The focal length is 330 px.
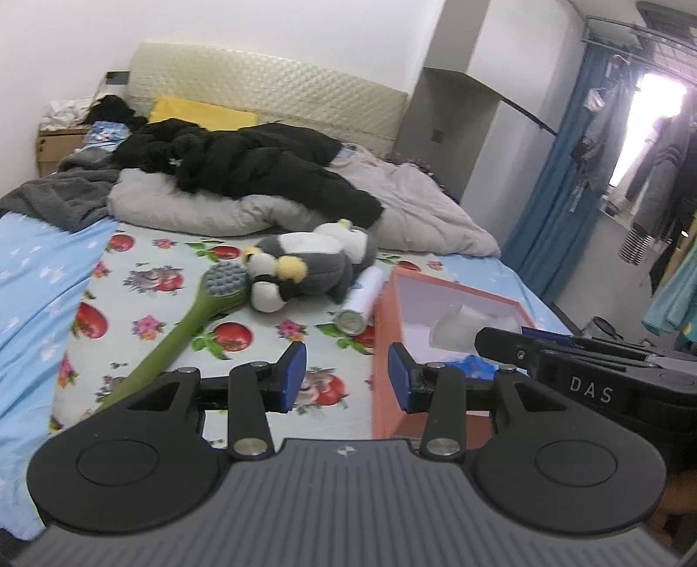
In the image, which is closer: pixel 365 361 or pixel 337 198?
pixel 365 361

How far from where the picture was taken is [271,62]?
5.333 ft

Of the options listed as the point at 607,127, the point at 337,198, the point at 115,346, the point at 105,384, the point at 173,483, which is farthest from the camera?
the point at 607,127

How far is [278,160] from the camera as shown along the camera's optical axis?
80.3 cm

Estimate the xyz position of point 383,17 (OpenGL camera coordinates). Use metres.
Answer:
(0.238, 1.725, -1.676)

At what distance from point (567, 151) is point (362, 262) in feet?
7.48

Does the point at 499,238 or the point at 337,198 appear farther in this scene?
the point at 499,238

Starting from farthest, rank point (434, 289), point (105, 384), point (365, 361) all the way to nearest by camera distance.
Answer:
point (434, 289) > point (365, 361) > point (105, 384)

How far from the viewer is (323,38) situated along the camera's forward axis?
1671 mm

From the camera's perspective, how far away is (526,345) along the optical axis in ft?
0.47

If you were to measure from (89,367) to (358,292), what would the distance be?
1.616 feet

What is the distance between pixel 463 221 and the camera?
49.04 inches

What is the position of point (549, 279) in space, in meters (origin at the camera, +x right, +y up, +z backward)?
(1.571, -0.039, -2.207)

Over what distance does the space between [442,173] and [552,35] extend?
1425mm

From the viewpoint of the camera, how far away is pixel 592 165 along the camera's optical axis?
121.3cm

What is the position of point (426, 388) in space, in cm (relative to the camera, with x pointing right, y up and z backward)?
(2.5, -3.6, -9.7)

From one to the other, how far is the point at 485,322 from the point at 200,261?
0.60m

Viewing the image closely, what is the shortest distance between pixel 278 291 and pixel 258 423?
48.2 centimetres

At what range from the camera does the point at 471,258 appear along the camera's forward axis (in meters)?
1.11

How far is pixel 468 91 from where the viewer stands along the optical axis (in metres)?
1.97

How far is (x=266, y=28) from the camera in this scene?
1529 mm

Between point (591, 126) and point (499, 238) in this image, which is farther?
point (499, 238)

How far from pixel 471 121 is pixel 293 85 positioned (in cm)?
123.0
